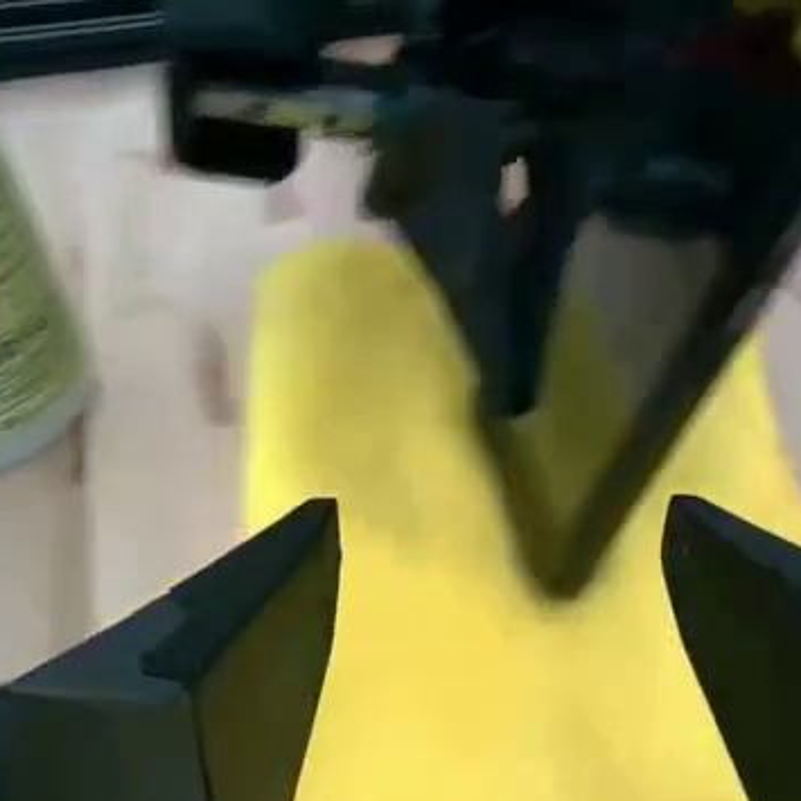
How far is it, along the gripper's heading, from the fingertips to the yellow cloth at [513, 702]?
39 mm.
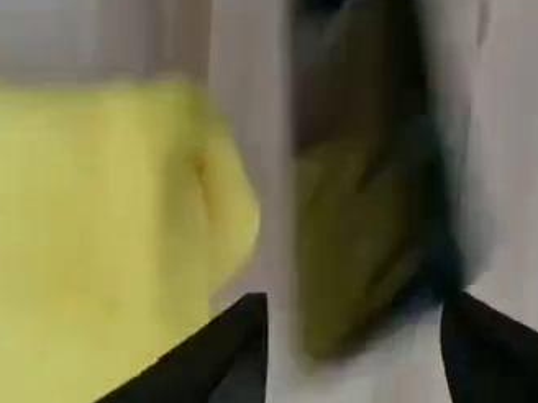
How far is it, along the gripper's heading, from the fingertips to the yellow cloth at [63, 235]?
77 mm.
